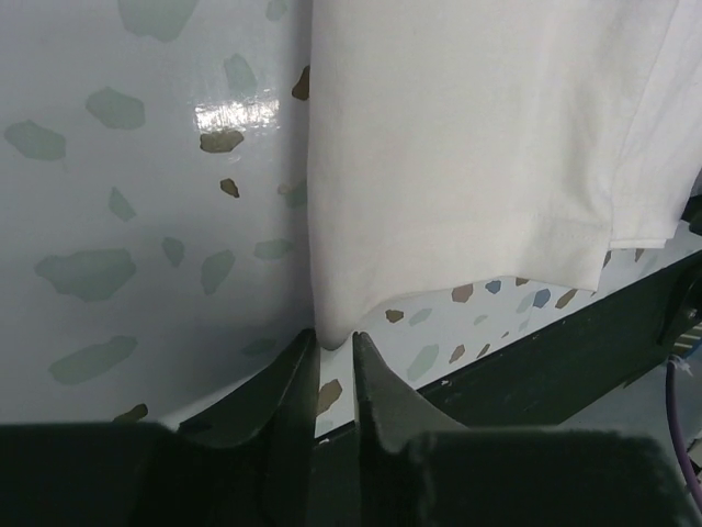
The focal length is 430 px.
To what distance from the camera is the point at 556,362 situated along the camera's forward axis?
27.0 cm

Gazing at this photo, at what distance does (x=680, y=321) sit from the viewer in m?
0.34

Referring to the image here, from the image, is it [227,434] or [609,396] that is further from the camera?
[609,396]

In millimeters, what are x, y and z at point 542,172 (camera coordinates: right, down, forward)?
(70, -36, 163)

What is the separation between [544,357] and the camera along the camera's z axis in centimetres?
25.9

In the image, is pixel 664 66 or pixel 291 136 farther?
pixel 664 66

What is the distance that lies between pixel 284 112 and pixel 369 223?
0.141ft

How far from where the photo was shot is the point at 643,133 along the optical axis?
19.4cm

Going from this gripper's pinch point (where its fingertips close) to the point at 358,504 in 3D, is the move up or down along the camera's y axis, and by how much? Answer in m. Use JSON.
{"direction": "down", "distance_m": 0.098}

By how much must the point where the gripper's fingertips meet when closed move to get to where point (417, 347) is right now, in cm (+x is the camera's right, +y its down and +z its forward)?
(3.4, 1.1, 4.0)

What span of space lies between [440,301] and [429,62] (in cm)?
9.6

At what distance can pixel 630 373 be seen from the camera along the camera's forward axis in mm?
359

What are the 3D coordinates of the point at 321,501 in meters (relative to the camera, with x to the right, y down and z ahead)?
(-0.017, 0.111, 0.201)

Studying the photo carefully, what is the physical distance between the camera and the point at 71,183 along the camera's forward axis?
0.09 meters

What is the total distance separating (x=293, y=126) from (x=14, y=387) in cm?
9.6

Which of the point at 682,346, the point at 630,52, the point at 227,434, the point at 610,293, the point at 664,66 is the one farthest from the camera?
the point at 682,346

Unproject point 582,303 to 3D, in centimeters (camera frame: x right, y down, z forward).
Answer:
(13.6, 2.2, 25.6)

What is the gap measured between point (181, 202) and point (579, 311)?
23.7 cm

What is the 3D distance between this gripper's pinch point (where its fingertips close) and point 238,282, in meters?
0.04

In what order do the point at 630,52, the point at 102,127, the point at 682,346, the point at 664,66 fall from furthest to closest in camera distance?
the point at 682,346
the point at 664,66
the point at 630,52
the point at 102,127

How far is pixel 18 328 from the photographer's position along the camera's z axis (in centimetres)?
10.0

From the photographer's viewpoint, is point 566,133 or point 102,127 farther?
point 566,133

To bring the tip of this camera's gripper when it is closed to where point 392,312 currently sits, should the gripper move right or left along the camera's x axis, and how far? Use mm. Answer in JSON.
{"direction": "right", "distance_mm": 21}

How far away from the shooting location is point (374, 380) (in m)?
0.10

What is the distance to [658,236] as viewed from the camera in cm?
25.1

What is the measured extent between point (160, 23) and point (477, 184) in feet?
0.35

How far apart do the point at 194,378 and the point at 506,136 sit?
13.0 cm
